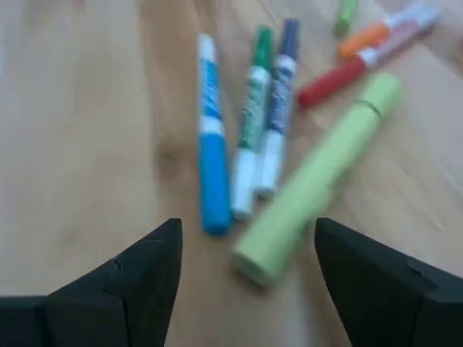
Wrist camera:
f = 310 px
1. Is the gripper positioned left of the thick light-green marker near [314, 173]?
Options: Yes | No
Yes
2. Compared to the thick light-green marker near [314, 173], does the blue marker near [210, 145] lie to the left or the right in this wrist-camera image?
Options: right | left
left
